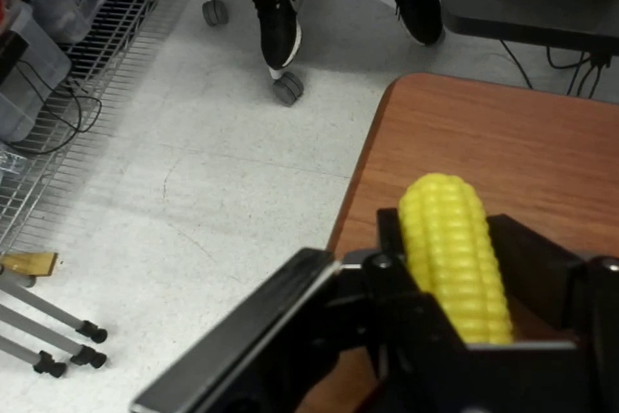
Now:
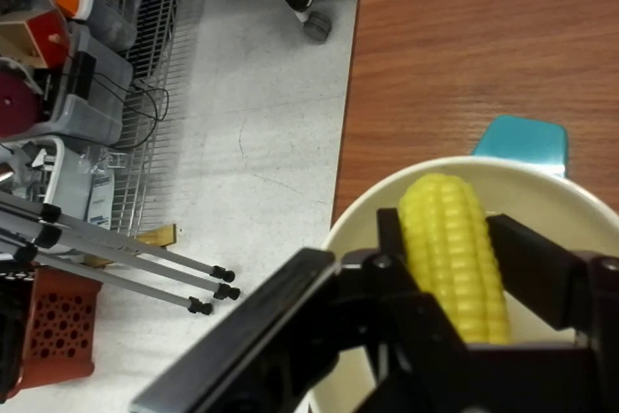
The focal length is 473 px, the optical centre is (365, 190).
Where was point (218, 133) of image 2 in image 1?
[144, 165]
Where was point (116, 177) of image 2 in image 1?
[3, 182]
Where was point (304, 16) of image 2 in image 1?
[277, 74]
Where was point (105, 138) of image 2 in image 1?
[8, 133]
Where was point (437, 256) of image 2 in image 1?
moved
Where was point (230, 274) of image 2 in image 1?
[103, 333]
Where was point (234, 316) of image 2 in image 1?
on the gripper
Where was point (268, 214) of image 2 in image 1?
[171, 273]
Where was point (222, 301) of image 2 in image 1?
[80, 366]
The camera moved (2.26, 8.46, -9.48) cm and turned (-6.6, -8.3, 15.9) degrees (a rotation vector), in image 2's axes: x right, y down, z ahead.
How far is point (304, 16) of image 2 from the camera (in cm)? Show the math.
In image 1: (277, 74)
Lens distortion: small
With the camera's turn undone = (277, 74) rotated by (6.6, 8.3, -15.9) degrees = (308, 38)
Shift in y = 38 - 16 = 22 px
Pixels from centre = 38 - 190 = -152 px
Depth = (focal length * move down - pixels from centre * move ahead) / shift = (473 * 8.46 - (-152) * (-9.48)) / 22 = (4001.58 - 1440.96) / 22 = 2560.62 / 22 = 116.4 cm
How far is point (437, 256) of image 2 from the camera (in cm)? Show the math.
In image 1: it moved, so can't triangulate
Estimated depth ~ 14.4 cm
